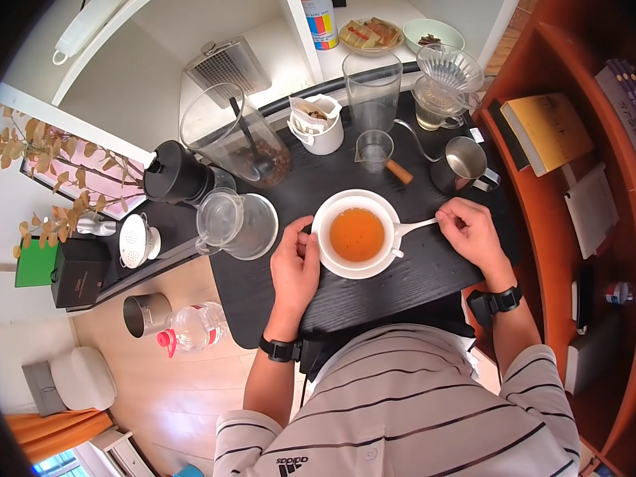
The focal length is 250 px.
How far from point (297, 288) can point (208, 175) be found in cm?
23.7

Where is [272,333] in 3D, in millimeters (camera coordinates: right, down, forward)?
(-74, 149, 362)

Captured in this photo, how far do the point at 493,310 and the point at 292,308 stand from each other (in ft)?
1.092

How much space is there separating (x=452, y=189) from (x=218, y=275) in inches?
18.08

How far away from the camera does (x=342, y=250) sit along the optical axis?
377 millimetres

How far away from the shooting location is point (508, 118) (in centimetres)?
36.4

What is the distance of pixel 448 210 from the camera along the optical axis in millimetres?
338

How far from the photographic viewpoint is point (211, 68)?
1.097ft

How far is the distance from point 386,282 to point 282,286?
170 mm

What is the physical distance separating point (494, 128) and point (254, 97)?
1.837 ft

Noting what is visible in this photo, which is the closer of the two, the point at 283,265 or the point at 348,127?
the point at 283,265

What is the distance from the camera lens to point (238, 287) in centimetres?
43.9

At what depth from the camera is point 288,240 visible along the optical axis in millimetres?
361

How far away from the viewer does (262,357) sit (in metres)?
0.358

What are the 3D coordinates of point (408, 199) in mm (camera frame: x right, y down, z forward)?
(156, -68, 398)

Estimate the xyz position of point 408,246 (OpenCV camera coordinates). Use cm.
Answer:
(15.0, 1.3, 38.7)

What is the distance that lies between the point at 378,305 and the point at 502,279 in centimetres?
21.5

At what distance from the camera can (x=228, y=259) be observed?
0.443 meters

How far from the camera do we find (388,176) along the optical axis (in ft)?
1.411

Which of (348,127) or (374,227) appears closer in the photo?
(374,227)

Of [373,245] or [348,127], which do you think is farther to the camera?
[348,127]
